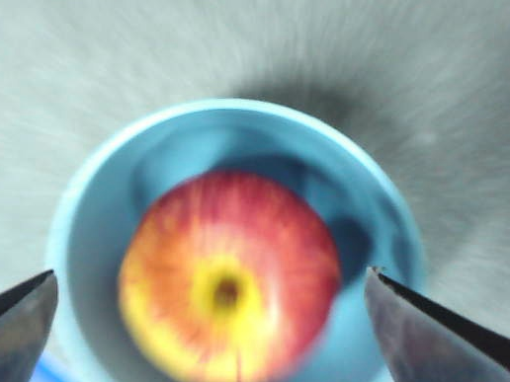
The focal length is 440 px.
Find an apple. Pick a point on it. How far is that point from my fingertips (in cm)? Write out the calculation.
Where the fingertips would meet: pixel (217, 281), depth ≈ 13.4 cm
Apple: pixel (230, 278), depth ≈ 14.3 cm
Ahead = object depth − fingertip depth = 14.3 − 13.4 = 0.9 cm
Right of the fingertips ≈ 0.4 cm
Down from the fingertips ≈ 0.1 cm
Total distance = √(ahead² + right² + down²) = √(0.9² + 0.4² + 0.1²) = 1.0 cm
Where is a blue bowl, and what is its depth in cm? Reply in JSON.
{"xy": [180, 142], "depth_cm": 16.9}
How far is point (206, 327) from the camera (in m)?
0.148
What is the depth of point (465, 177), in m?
0.184
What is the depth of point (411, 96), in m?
0.182
